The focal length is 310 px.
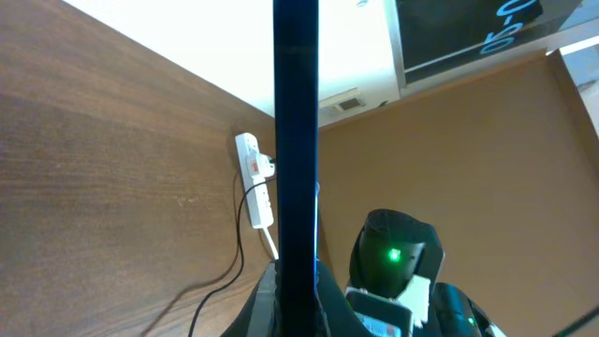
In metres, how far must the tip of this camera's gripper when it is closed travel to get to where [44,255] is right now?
0.302

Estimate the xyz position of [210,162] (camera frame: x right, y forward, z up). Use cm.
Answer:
(-16.4, 55.3, 1.3)

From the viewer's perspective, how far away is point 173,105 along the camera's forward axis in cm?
50.0

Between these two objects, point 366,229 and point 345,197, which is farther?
point 345,197

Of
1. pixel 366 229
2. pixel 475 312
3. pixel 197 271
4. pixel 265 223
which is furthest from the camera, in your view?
pixel 265 223

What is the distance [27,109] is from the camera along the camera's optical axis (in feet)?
0.980

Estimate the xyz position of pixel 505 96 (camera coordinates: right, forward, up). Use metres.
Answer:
(0.590, 0.864, 0.208)

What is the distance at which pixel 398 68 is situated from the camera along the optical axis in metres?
0.791

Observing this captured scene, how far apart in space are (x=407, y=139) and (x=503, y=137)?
0.259 meters

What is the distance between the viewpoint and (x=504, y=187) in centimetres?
84.7

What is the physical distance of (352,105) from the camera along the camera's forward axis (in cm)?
91.1

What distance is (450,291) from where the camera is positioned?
30.7 centimetres

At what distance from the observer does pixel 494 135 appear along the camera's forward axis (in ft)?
2.843

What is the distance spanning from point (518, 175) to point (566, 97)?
0.239 m

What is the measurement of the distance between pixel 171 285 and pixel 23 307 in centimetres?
16.2

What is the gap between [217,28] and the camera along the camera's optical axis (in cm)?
47.8

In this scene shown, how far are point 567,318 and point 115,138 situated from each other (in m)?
1.079

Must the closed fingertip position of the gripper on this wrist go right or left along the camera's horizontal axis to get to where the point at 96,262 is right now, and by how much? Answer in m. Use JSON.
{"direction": "left", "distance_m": 0.215}

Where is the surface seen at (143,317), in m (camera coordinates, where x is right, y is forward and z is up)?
(-0.182, 0.351, -0.173)

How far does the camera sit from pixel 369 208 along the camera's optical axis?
0.993 m

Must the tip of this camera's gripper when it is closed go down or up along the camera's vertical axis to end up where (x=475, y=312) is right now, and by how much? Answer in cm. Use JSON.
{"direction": "down", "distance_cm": 10.8}

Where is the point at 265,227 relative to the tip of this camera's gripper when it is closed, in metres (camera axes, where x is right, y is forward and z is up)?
(-0.073, 0.548, -0.088)

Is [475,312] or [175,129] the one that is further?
[175,129]

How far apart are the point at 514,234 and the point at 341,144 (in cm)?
56.5

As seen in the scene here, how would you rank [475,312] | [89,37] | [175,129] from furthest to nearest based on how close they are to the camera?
1. [175,129]
2. [89,37]
3. [475,312]

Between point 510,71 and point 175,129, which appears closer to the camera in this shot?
point 175,129

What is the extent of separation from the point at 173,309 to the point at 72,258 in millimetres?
146
